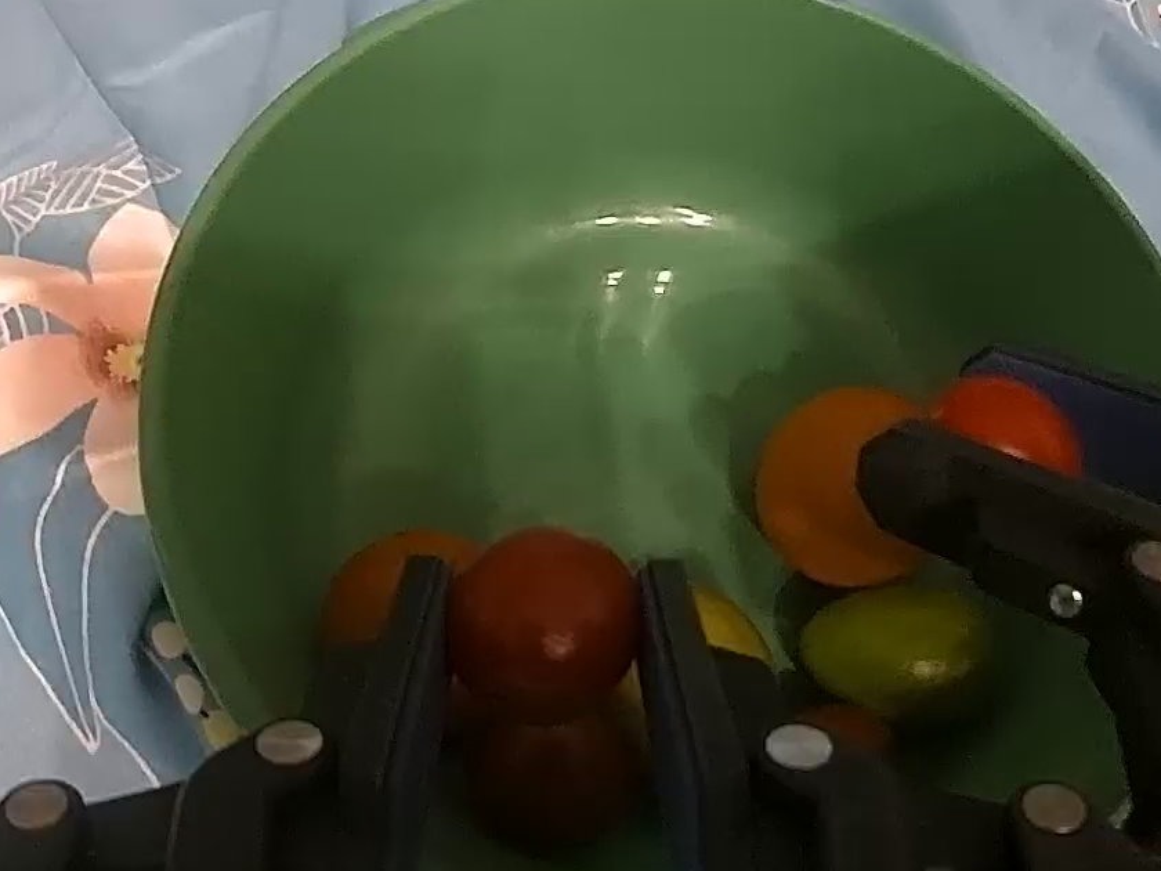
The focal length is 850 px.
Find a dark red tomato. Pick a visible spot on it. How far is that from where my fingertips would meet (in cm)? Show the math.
Where the fingertips would meet: pixel (552, 593), depth ≈ 13.1 cm
Dark red tomato: pixel (539, 631), depth ≈ 10.5 cm
Ahead = object depth - fingertip depth = 10.5 - 13.1 = -2.6 cm
Right of the fingertips ≈ -0.2 cm
Down from the fingertips ≈ -0.2 cm
Total distance = sqrt(ahead^2 + right^2 + down^2) = sqrt((-2.6)^2 + (-0.2)^2 + (-0.2)^2) = 2.6 cm
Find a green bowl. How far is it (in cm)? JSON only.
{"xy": [539, 250], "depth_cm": 21.9}
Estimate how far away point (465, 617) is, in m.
0.108
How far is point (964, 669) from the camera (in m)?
0.153
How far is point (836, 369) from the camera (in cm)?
21.9
